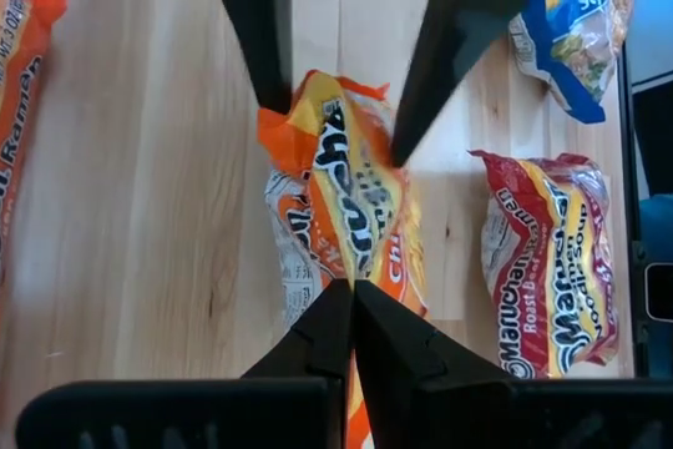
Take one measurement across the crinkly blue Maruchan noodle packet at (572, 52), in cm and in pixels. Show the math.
Real span ≈ 6.8 cm
Edges: (511, 36), (614, 63)
Apparent span = √((614 - 511)² + (63 - 36)²) = 106 px
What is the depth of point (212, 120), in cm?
17.4
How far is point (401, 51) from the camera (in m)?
0.230
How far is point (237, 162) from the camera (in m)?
0.178
